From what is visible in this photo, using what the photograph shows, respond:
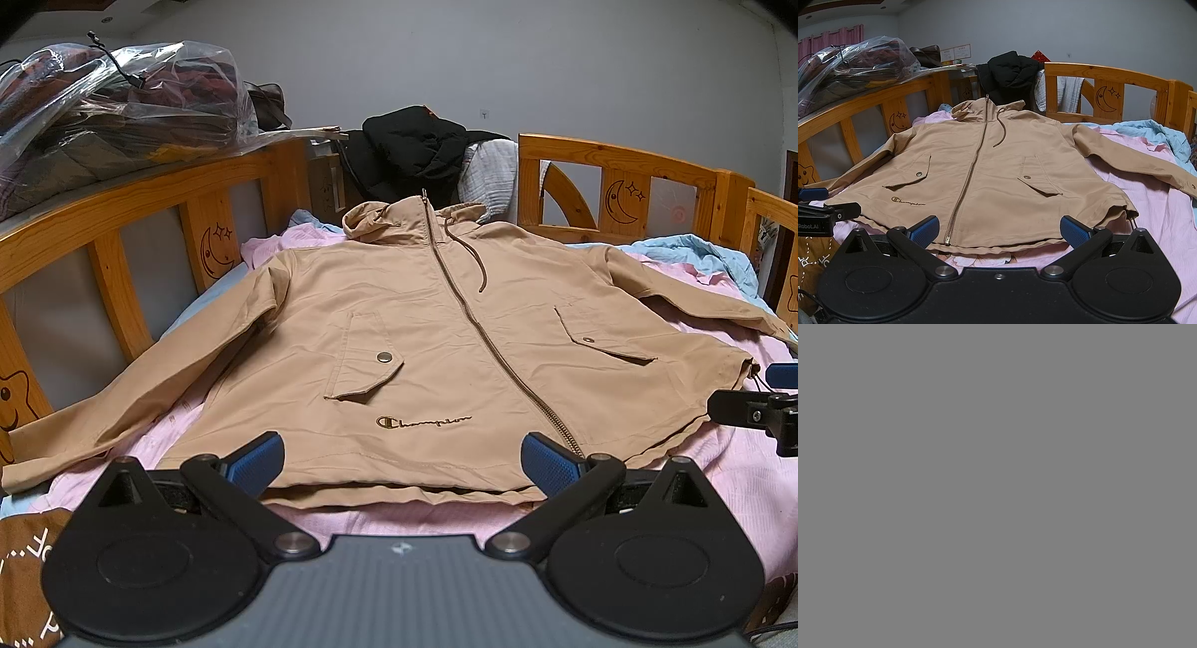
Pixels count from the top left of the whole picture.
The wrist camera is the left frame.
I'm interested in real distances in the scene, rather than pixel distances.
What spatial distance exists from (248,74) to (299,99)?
1.684 ft

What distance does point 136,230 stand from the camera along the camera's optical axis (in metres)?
0.40

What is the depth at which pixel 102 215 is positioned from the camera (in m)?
0.32

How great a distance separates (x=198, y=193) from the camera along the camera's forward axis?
496 mm

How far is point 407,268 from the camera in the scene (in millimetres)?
565

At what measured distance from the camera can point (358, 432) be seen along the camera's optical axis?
263 mm

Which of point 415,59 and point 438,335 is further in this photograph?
point 415,59

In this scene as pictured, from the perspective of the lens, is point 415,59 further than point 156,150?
Yes

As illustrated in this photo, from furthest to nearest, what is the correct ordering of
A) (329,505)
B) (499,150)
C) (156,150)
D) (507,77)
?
(507,77), (499,150), (156,150), (329,505)

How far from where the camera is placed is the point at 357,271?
538mm

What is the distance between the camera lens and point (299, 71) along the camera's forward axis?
6.367 feet

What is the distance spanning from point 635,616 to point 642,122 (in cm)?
271.0

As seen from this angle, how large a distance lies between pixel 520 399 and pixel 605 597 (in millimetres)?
287

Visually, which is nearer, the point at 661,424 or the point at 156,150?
the point at 661,424

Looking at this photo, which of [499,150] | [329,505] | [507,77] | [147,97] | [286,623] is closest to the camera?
[286,623]

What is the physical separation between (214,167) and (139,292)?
25.9 cm

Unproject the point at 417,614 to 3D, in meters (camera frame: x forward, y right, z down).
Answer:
(0.042, 0.002, 0.039)

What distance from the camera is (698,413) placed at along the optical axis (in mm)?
268

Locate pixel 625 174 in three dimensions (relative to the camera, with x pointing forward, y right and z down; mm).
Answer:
(633, 473, -368)

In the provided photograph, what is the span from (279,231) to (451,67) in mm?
1907

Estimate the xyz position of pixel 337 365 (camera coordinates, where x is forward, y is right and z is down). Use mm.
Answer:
(347, -65, 20)

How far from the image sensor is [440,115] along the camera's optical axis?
2.00 m

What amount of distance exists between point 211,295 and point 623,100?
8.356ft
